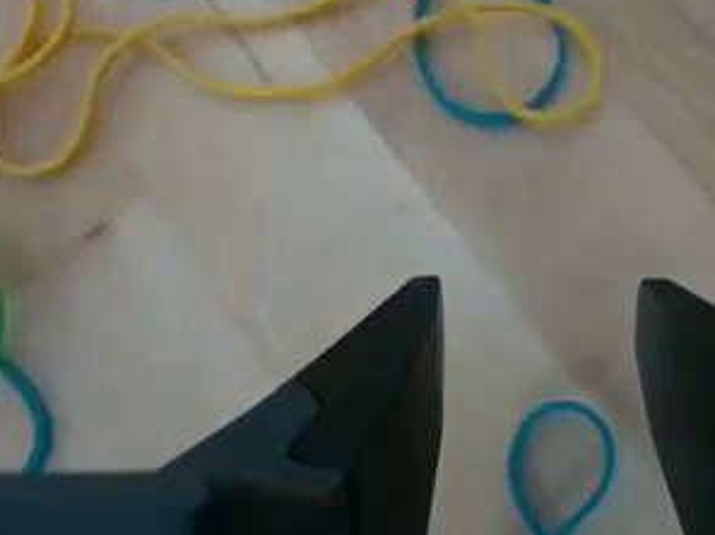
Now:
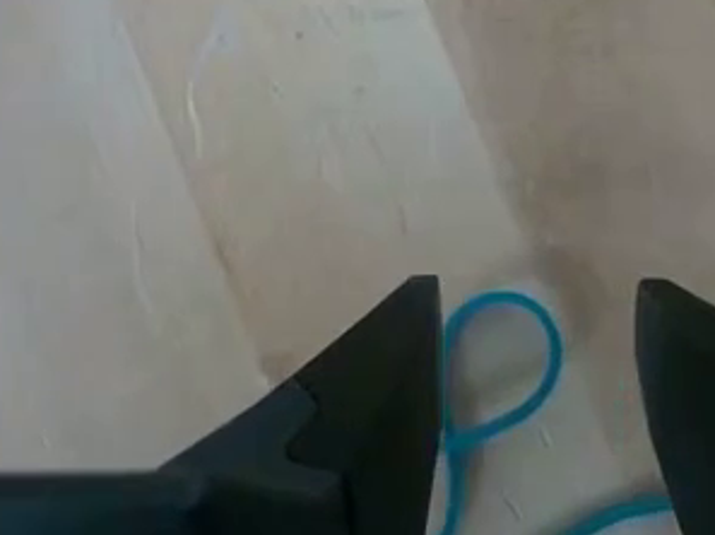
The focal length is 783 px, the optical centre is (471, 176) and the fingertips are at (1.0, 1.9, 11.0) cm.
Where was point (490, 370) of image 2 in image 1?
[561, 473]
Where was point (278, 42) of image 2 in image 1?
[318, 254]
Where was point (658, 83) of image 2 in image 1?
[622, 201]
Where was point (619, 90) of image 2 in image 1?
[594, 214]
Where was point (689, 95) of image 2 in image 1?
[649, 203]
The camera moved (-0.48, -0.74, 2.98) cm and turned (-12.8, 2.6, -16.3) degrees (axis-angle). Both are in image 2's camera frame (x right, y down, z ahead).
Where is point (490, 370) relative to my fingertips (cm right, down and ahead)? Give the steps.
Same point in image 1: (561, 473)
Lens distortion: small
Without the rotation = (561, 473) rotated by (12.8, -2.6, 16.3) degrees = (464, 295)
Disparity in y = 295 - 370 = -75 px
Pixels from centre = 295 - 176 = 119 px
Depth = (focal length × move down - pixels from centre × move ahead) / disparity = (783 × (-0.74) - 119 × 2.98) / (-75) = (-579.42 - 354.62) / (-75) = -934.04 / (-75) = 12.5 cm
Right of the camera = (x - centre x) × depth / focal length = (490 - 471) × 12.5 / 783 = 0.3 cm
Down from the camera = (y - centre y) × depth / focal length = (370 - 176) × 12.5 / 783 = 3.1 cm
Offset = (right, down, depth) - fingertips = (0.3, 3.1, 12.5) - (1.0, 1.9, 11.0) = (-0.7, 1.2, 1.5) cm
Between the fingers? maybe
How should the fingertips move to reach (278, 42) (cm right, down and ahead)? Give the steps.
Same point in image 1: (318, 254)
Lens distortion: small, but there's too little parallax to triangulate reliably
Depth ≈ 12.5 cm
Right of the camera = (x - centre x) × depth / focal length = (278 - 471) × 12.5 / 783 = -3.1 cm
Down from the camera = (y - centre y) × depth / focal length = (42 - 176) × 12.5 / 783 = -2.1 cm
Offset = (right, down, depth) - fingertips = (-3.1, -2.1, 12.5) - (1.0, 1.9, 11.0) = (-4.1, -4.0, 1.5) cm
Between the fingers? no
